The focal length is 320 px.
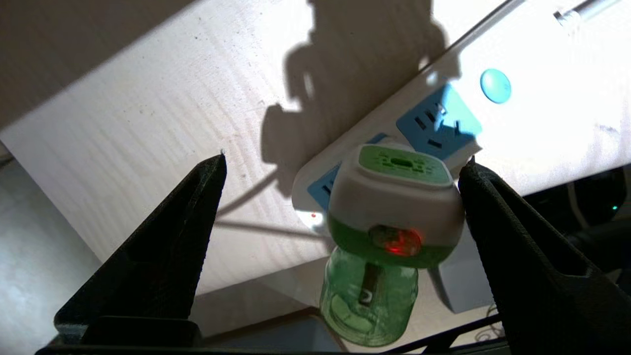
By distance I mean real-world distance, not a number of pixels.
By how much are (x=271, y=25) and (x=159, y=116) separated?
0.104 metres

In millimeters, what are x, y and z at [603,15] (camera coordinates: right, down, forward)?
(148, -85, 165)

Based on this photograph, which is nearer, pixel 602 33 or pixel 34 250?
pixel 602 33

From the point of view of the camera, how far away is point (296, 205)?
20.9cm

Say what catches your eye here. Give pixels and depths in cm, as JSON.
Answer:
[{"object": "power strip", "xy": [517, 98], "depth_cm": 16.2}]

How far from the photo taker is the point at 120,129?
237 millimetres

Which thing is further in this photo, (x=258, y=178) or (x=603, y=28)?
(x=258, y=178)

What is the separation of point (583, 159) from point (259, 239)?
23.0 centimetres

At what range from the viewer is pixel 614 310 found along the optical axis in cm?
6.4

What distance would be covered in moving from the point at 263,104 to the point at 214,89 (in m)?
0.035

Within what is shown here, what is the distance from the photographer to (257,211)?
24.9 cm

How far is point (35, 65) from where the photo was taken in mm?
224

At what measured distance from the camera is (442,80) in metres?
0.167

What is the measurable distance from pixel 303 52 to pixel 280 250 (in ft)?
0.496

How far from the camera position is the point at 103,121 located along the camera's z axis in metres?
0.236

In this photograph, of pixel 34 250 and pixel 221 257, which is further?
pixel 34 250

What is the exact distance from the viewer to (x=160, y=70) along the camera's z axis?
8.45 inches

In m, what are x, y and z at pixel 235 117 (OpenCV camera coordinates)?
(-0.055, -0.043, 0.221)
